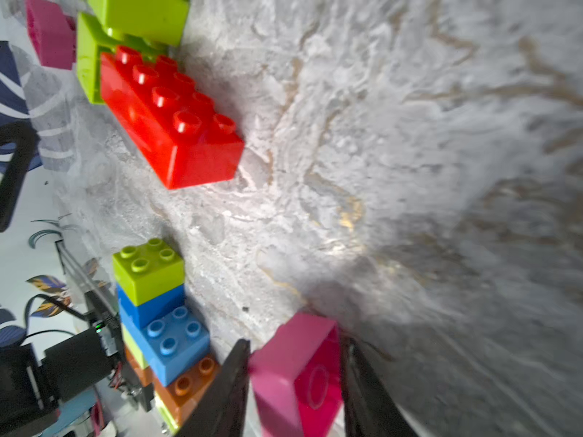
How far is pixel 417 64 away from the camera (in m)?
0.060

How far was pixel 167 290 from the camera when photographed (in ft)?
0.543

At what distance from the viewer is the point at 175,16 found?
10.8 cm

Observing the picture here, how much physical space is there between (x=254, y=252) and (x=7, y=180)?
0.230 m

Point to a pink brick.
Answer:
(300, 374)

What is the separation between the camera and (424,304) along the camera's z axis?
0.240 feet

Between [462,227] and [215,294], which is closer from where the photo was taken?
[462,227]

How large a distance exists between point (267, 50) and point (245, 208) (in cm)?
6.0

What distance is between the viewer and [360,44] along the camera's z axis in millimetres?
67

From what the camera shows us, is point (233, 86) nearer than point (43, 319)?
Yes

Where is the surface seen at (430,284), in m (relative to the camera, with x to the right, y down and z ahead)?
(0.041, 0.018, 0.071)

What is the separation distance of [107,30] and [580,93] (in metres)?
0.154

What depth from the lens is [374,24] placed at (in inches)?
2.52

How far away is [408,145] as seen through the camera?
2.59 inches

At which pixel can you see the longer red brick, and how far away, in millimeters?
(171,117), 90 millimeters

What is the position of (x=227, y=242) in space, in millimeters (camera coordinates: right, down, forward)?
(-34, 12, 131)

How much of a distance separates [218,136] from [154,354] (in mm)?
131

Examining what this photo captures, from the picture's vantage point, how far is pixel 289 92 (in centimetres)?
8.5

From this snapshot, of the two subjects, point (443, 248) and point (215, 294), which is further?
point (215, 294)
